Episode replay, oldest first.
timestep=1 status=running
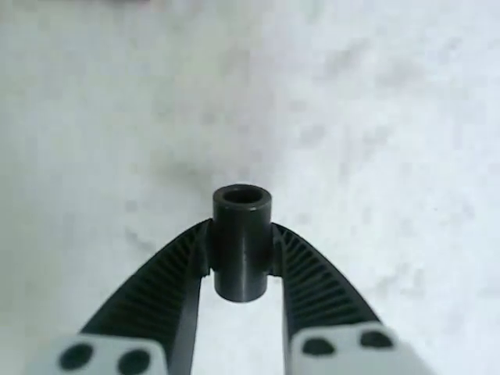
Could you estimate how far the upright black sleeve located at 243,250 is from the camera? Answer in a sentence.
From the lens, the upright black sleeve located at 243,250 is about 12.1 cm away.

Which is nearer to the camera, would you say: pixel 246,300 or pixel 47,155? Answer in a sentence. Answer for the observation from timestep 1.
Between pixel 246,300 and pixel 47,155, the one closer to the camera is pixel 246,300.

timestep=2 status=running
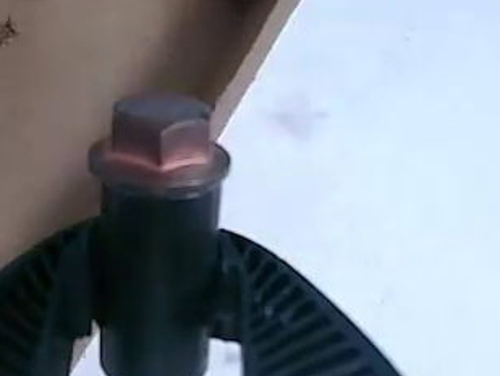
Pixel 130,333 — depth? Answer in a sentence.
Pixel 130,333 sits 12.1 cm from the camera.

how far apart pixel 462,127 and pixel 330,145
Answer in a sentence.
The distance separating pixel 462,127 and pixel 330,145 is roughly 6.1 cm.

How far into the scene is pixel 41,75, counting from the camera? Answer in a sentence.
The depth of pixel 41,75 is 23.9 cm.

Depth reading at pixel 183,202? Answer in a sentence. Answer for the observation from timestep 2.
As far as I can tell, pixel 183,202 is 10.9 cm from the camera.

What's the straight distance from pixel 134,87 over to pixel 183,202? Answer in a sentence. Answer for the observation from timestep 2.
Pixel 183,202 lies at a distance from pixel 134,87 of about 14.9 cm.

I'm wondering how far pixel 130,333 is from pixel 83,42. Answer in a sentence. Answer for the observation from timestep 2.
As the crow flies, pixel 83,42 to pixel 130,333 is 15.1 cm.

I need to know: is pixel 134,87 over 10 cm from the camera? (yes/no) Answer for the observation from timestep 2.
Yes

